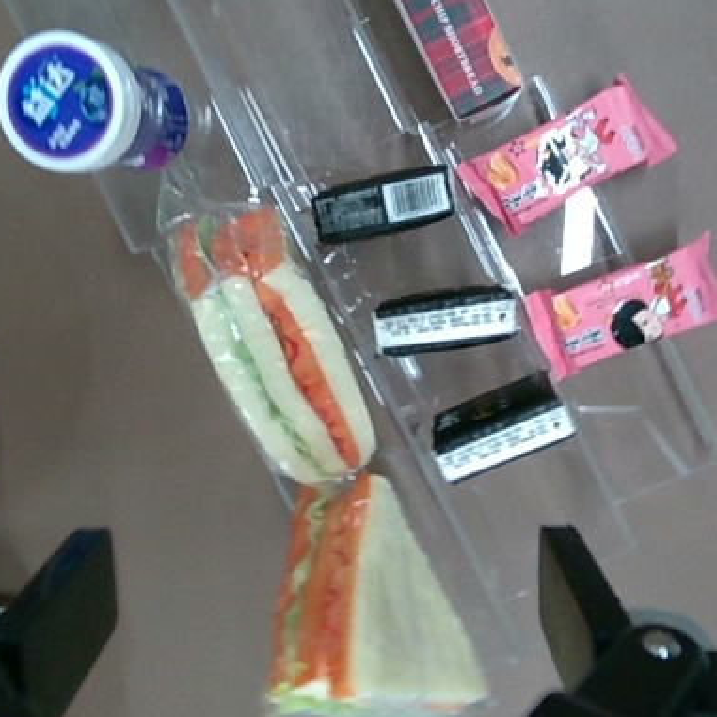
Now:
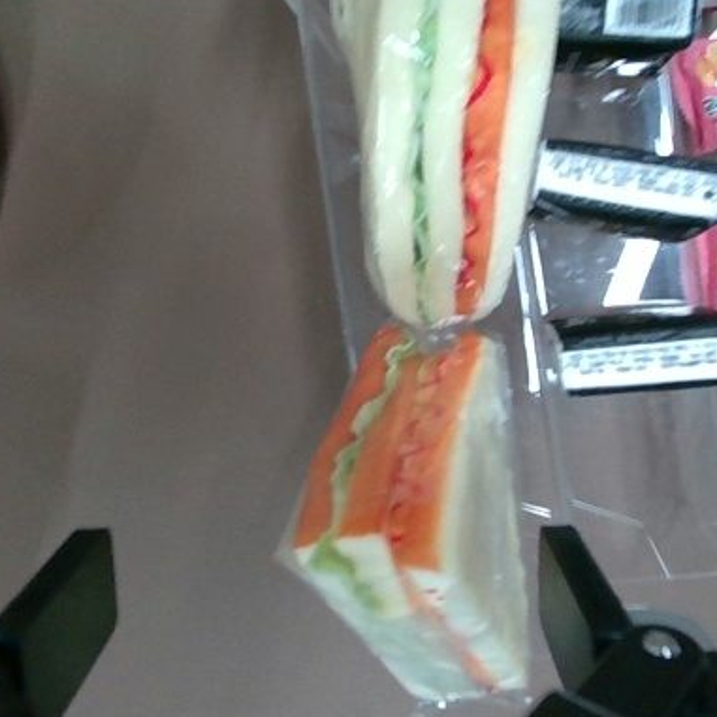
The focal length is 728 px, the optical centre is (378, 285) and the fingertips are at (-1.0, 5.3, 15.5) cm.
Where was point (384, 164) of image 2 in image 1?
[250, 417]
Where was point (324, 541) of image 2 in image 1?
[285, 692]
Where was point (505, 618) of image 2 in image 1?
[440, 673]
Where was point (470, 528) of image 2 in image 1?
[380, 645]
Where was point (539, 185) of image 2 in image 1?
[381, 345]
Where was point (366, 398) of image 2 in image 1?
[298, 557]
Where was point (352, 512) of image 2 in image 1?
[300, 664]
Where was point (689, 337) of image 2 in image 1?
[521, 421]
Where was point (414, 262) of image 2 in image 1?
[301, 455]
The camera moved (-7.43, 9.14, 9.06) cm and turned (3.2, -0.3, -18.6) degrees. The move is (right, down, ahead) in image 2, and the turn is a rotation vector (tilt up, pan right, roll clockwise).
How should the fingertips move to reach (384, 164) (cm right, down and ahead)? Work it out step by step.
In image 1: (250, 417)
Lens distortion: small
Without the rotation = (250, 417) rotated by (-3.2, 0.3, 18.6) degrees = (210, 411)
Disparity in y = 411 - 164 = 247 px
Pixels from centre = 411 - 285 = 126 px
Depth = (focal length * move down - pixels from centre * move ahead) / disparity = (728 * 9.14 - 126 * 9.06) / 247 = (6653.92 - 1141.56) / 247 = 5512.36 / 247 = 22.3 cm
Right of the camera = (x - centre x) * depth / focal length = (384 - 378) * 22.3 / 728 = 0.2 cm
Down from the camera = (y - centre y) * depth / focal length = (164 - 285) * 22.3 / 728 = -3.7 cm
From the fingertips = (right, down, depth) - fingertips = (0.2, -3.7, 22.3) - (-1.0, 5.3, 15.5) = (1.2, -9.0, 6.8) cm
Between the fingers? no
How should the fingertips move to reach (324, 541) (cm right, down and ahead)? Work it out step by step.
In image 1: (285, 692)
Lens distortion: small
Without the rotation = (285, 692) rotated by (-3.2, 0.3, 18.6) degrees = (150, 693)
Disparity in x = 150 - 324 = -174 px
Pixels from centre = 150 - 378 = -228 px
Depth = (focal length * move right - pixels from centre * move ahead) / disparity = (728 * (-7.43) - (-228) * 9.06) / (-174) = (-5409.04 - (-2065.68)) / (-174) = -3343.36 / (-174) = 19.2 cm
Right of the camera = (x - centre x) * depth / focal length = (324 - 378) * 19.2 / 728 = -1.4 cm
Down from the camera = (y - centre y) * depth / focal length = (541 - 285) * 19.2 / 728 = 6.8 cm
From the fingertips = (right, down, depth) - fingertips = (-1.4, 6.8, 19.2) - (-1.0, 5.3, 15.5) = (-0.4, 1.5, 3.7) cm
Between the fingers? no
